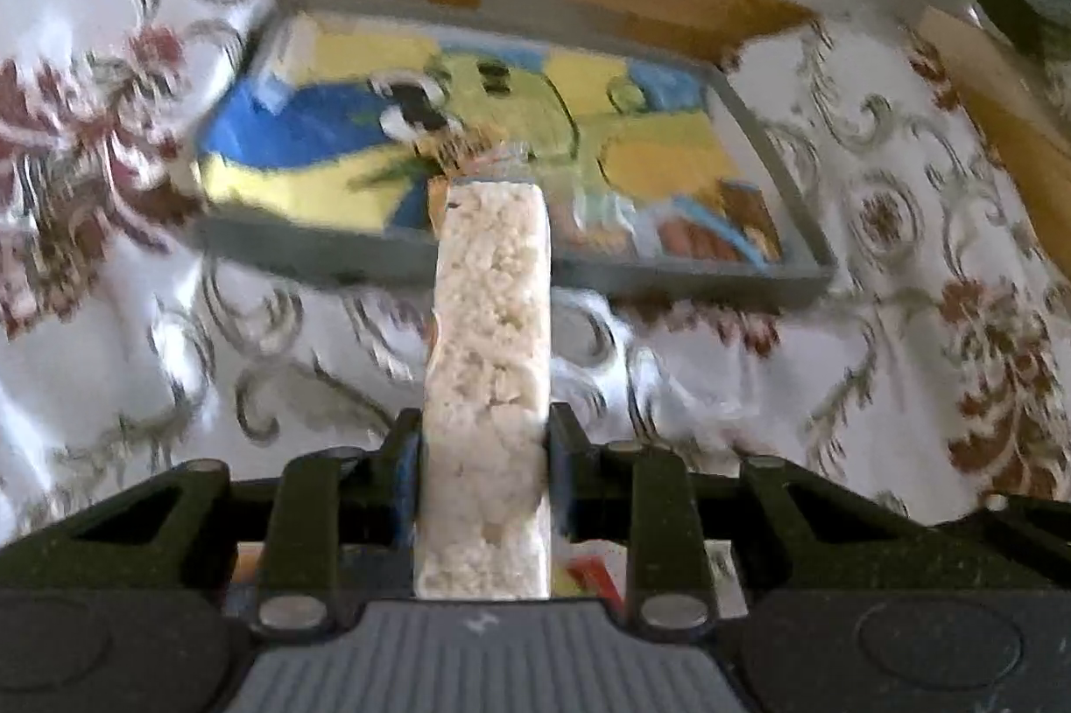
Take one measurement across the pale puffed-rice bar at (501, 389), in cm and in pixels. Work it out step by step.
Physical span: about 2.6 cm
Edge pixels: (426, 389), (548, 389)
Apparent span = 548 - 426 = 122 px
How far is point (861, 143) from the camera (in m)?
0.445
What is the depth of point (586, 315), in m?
0.311
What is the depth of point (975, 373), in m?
0.322
